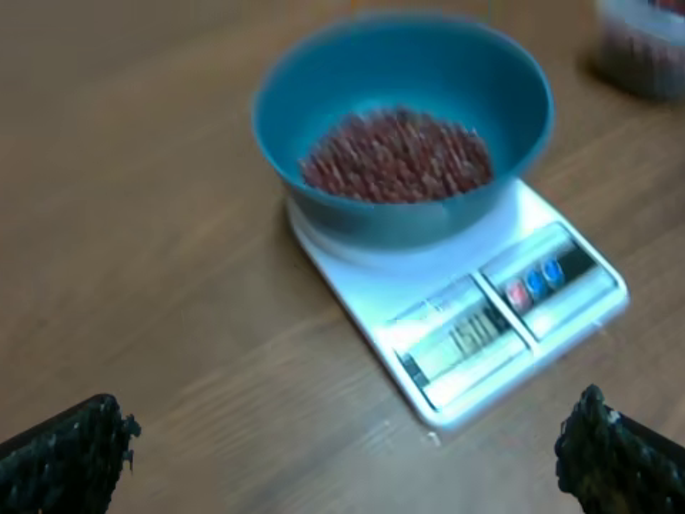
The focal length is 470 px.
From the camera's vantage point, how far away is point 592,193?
33.7 centimetres

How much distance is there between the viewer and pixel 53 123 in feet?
1.458

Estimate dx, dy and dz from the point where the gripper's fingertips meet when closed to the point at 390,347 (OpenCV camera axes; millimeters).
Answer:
(26, 18, 170)

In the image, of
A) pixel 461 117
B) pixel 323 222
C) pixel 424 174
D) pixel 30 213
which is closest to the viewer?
pixel 323 222

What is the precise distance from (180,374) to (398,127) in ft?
0.698

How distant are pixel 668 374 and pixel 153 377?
0.306 m

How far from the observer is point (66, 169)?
40.6 centimetres

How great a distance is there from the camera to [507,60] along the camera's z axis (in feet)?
0.915

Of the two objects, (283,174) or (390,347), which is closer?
(283,174)

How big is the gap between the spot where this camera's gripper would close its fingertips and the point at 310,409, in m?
0.182

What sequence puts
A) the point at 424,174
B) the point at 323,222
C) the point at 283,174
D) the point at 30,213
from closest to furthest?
the point at 283,174 → the point at 323,222 → the point at 424,174 → the point at 30,213

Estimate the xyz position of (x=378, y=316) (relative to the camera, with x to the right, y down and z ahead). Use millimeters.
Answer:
(22, 35, 275)

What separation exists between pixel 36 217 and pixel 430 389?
335mm

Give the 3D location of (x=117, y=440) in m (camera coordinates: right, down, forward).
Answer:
(-0.046, 0.037, 0.095)

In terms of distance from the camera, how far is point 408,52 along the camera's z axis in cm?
31.6

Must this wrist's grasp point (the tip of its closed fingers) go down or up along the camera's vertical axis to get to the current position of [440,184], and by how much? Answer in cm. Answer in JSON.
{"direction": "up", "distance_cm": 7.8}

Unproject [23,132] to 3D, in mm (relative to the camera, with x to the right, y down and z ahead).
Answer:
(-300, -117, 440)

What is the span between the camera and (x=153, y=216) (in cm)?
36.5

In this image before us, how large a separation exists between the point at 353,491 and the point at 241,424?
0.073 meters

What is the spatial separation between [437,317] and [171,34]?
44.1 centimetres

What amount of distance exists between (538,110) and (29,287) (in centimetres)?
35.9

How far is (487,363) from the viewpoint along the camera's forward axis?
0.846ft

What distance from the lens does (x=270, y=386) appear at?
0.913 ft

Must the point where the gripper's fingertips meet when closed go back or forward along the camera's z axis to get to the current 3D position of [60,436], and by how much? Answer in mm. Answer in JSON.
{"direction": "back", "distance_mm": 18}

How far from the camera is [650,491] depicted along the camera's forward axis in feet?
0.232

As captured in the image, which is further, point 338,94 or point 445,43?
point 338,94
